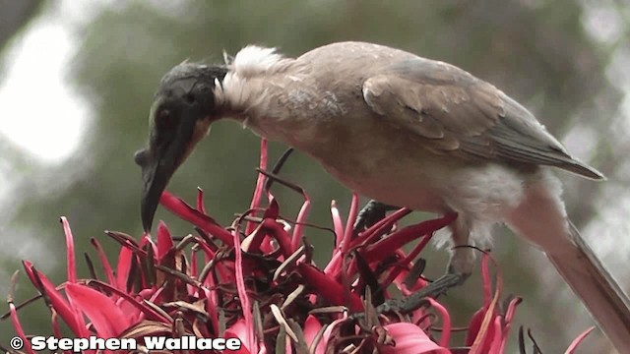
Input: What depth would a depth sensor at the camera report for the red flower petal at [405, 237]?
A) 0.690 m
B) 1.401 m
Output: A
